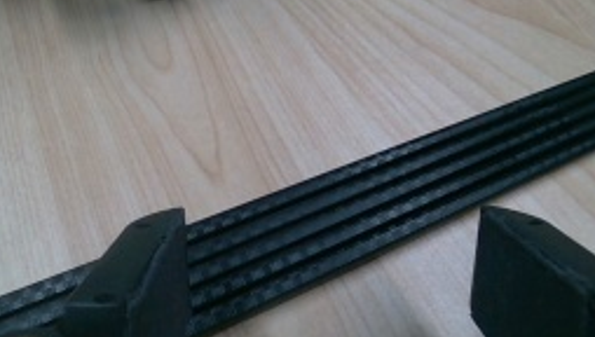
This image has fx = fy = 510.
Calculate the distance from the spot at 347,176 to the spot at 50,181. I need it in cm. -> 8.1 cm.
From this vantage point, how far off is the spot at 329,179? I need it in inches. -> 5.3 in.
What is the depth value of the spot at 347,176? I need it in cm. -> 13.5 cm.
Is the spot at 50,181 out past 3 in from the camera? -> Yep.
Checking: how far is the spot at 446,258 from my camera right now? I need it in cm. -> 12.5 cm.
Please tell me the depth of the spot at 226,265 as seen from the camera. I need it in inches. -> 4.7 in.
